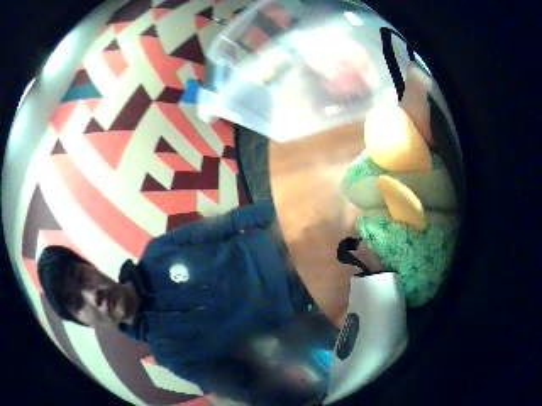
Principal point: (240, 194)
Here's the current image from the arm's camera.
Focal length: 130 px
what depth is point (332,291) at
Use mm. 169
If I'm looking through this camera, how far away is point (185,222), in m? 1.206
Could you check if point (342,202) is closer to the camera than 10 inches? yes
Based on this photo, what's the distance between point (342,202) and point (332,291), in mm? 166
